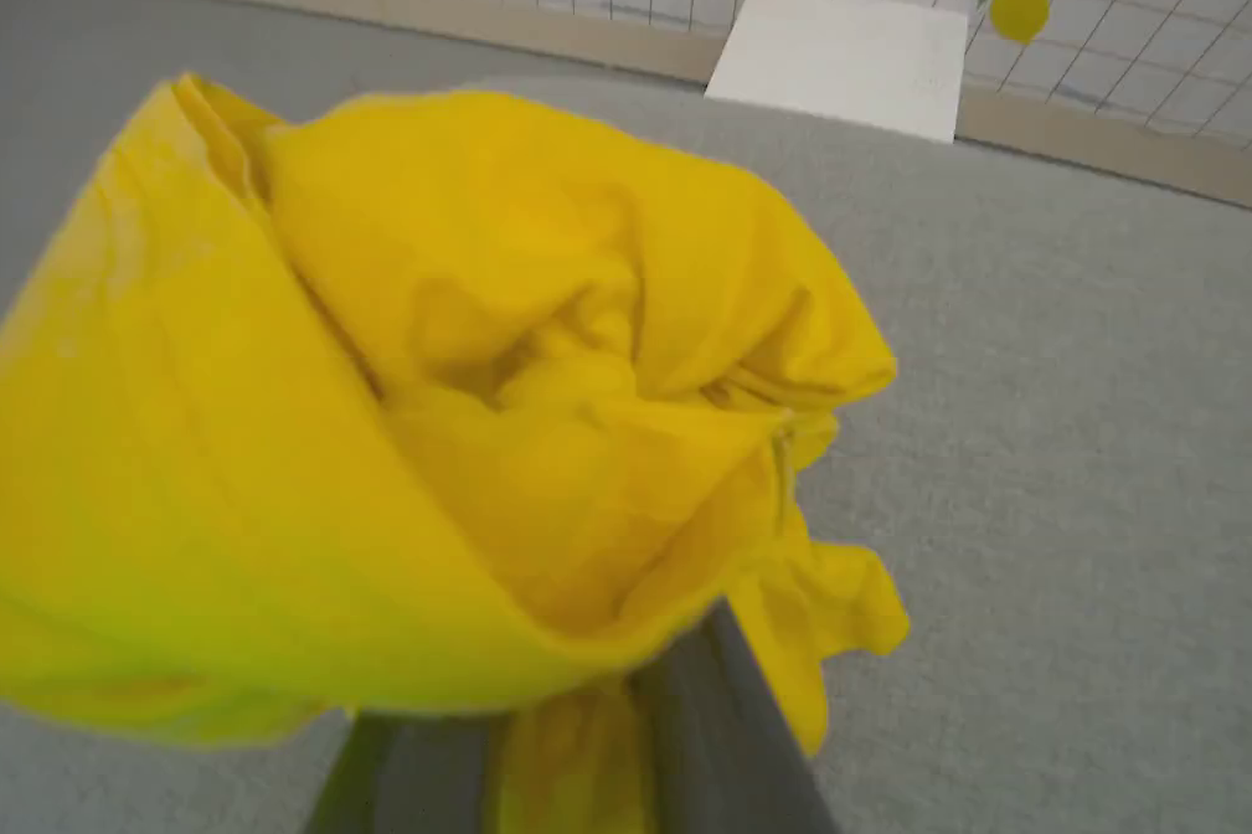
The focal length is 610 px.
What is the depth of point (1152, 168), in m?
0.634
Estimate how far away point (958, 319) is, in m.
0.182
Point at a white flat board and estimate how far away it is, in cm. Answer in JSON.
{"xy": [834, 53], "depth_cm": 57.1}
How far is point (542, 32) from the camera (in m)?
0.837
